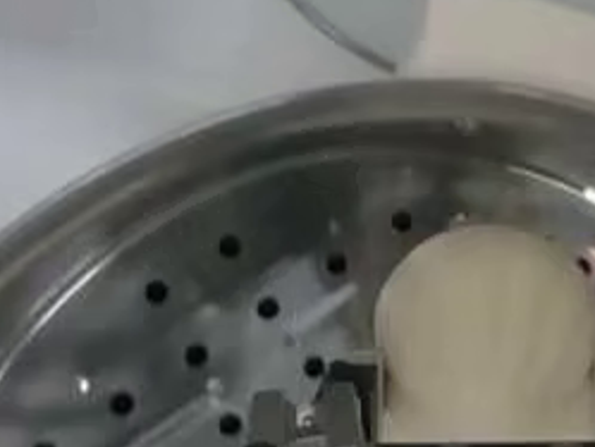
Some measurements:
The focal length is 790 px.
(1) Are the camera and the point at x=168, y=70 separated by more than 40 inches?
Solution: no
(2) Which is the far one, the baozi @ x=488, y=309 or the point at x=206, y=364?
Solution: point at x=206, y=364
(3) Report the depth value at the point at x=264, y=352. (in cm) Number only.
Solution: 26.7
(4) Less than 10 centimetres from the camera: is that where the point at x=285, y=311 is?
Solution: no
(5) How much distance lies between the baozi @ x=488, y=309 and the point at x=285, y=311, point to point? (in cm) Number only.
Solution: 6.9
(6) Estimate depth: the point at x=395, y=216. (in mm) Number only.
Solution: 262
